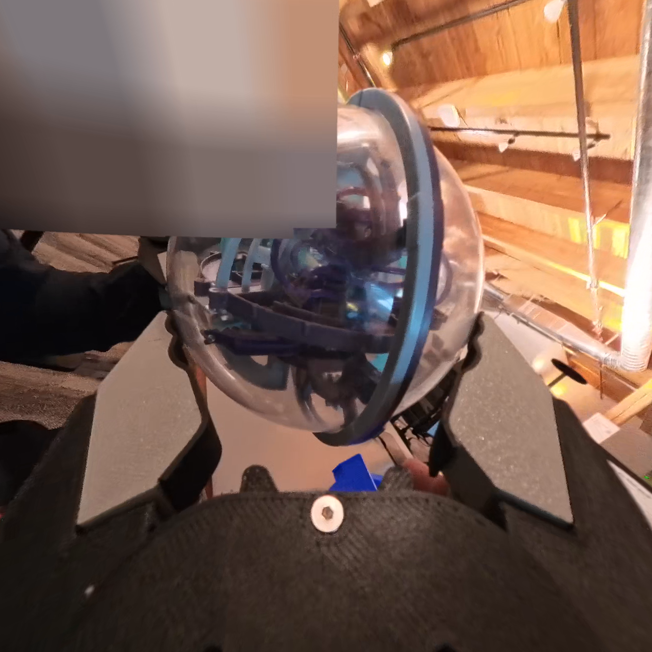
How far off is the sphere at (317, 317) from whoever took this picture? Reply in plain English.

The sphere at (317, 317) has a depth from the camera of 0.10 meters.

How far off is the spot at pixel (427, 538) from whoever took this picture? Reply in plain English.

The spot at pixel (427, 538) has a depth from the camera of 0.05 meters.

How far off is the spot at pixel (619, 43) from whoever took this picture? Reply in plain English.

The spot at pixel (619, 43) has a depth from the camera of 1.95 meters.

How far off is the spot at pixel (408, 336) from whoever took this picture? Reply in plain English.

The spot at pixel (408, 336) has a depth from the camera of 0.08 meters.

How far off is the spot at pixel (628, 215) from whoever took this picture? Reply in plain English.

The spot at pixel (628, 215) has a depth from the camera of 2.61 meters.

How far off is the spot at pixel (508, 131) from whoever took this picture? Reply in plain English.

The spot at pixel (508, 131) has a depth from the camera of 3.20 meters.

